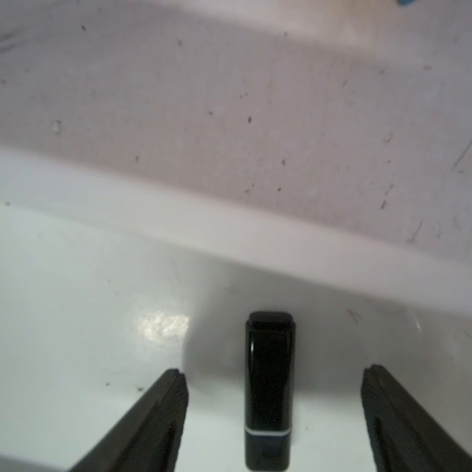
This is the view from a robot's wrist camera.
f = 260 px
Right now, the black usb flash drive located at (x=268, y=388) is 0.1 inches from the gripper tips.
